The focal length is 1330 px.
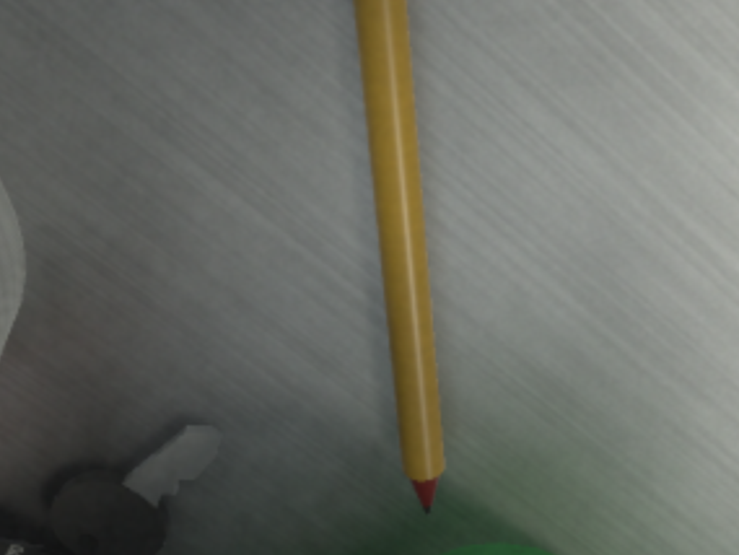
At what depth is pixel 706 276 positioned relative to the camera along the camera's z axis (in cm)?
19.4

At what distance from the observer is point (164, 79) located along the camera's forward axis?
0.189 meters

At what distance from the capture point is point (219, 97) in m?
0.190

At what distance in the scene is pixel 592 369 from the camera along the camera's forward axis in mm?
206

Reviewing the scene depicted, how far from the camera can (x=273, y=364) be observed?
0.701 feet
